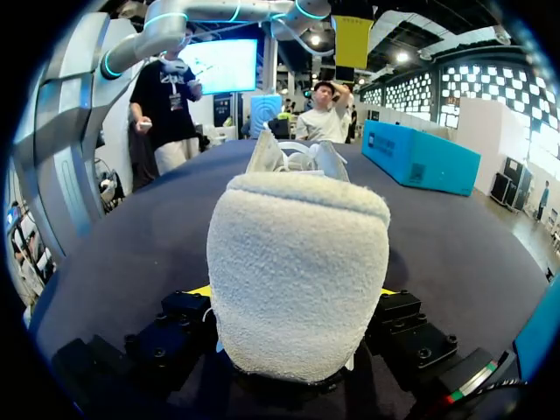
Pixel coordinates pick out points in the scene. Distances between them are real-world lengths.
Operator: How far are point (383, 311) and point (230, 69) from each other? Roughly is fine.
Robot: 2036 mm
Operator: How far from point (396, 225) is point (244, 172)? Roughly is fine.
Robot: 340 mm
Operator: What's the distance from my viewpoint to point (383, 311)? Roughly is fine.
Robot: 63 mm
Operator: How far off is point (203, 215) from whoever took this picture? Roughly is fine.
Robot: 249 mm
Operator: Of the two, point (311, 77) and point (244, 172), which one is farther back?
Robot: Point (311, 77)
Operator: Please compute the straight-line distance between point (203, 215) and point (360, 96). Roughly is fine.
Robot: 8061 mm
